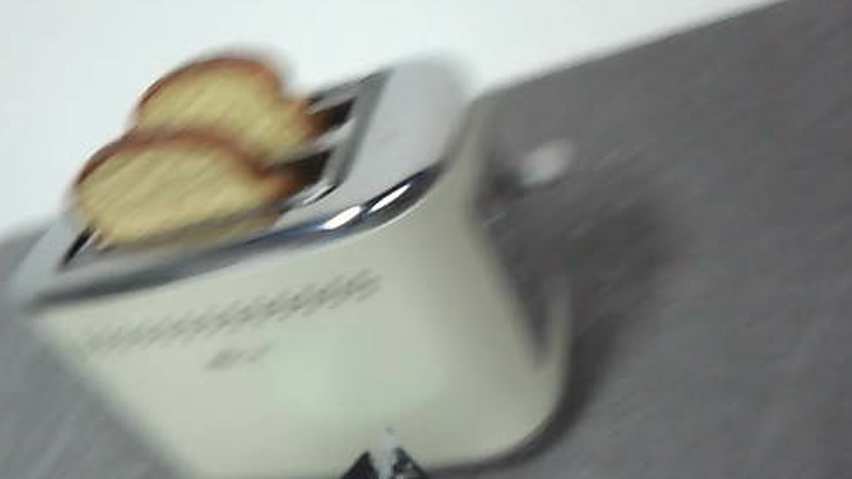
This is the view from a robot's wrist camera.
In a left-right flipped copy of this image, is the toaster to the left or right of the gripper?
right
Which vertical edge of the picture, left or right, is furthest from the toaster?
right
